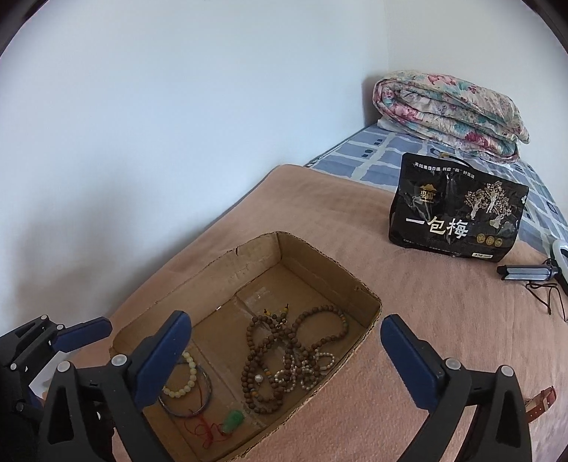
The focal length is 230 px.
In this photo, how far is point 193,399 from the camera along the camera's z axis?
0.598ft

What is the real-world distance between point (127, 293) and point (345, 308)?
1.150ft

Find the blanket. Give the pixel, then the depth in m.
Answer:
[431,315], 0.236 m

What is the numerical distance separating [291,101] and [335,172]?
216 millimetres

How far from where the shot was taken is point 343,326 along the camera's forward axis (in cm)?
23.8

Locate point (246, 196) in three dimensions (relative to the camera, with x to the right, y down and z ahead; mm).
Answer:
(-82, -76, 495)

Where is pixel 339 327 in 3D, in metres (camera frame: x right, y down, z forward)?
(0.063, 0.109, 0.239)

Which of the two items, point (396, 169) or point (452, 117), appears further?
point (452, 117)

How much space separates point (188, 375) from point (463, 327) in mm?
346

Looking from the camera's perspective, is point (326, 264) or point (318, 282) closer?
point (326, 264)

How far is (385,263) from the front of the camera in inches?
12.35

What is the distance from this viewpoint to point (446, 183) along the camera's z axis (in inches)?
10.25

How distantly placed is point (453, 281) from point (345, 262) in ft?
0.572

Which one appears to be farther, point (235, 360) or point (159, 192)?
point (159, 192)

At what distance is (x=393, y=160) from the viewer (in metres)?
0.623

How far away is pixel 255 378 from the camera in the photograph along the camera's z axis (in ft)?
0.660

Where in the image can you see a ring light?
(563,259)

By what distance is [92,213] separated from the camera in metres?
0.243

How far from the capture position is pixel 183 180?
36.1 cm
